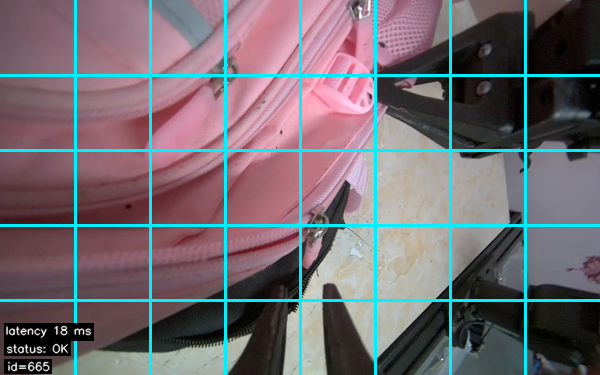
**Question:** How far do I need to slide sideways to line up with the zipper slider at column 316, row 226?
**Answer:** 0.007 m right

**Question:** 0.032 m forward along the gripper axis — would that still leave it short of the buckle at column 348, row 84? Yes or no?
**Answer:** Yes

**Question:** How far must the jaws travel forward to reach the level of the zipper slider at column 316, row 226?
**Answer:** ~0.018 m

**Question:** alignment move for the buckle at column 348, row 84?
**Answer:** 0.029 m right / 0.080 m up

